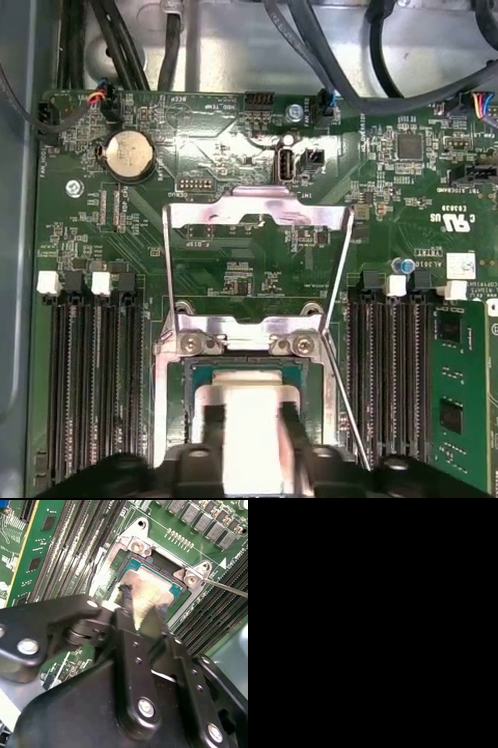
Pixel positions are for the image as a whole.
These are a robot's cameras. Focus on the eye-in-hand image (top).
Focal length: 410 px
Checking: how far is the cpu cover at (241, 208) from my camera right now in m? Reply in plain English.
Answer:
Its depth is about 0.174 meters.
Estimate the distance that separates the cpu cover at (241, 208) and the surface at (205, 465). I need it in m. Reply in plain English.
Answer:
Straight line: 0.104 meters.
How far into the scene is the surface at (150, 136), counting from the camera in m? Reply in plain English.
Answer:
Approximately 0.176 meters.
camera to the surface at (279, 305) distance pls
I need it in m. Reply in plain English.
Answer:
The surface at (279, 305) sits about 0.176 meters away.
